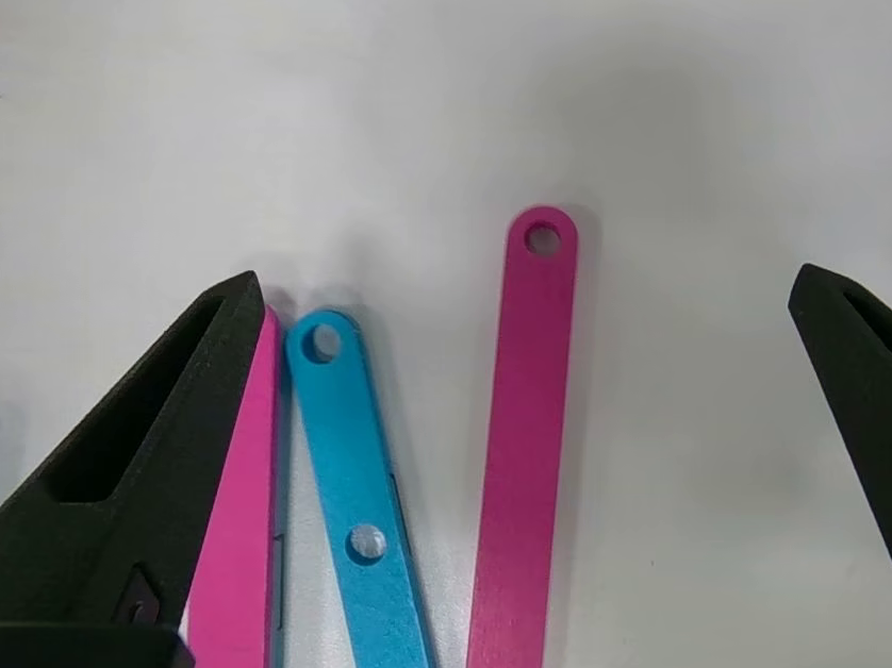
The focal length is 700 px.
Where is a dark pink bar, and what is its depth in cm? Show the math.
Pixel: (524, 440)
Opposite edges: (487, 443), (561, 450)
Size in pixels = √((561 - 487)² + (450 - 443)²) = 74 px
Actual size ≈ 1.8 cm
Depth = focal length × actual size / size in pixels = 700 × 1.8 / 74 = 17.0 cm
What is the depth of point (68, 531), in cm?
7.4
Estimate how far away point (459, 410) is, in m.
0.17
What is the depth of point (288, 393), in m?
0.18
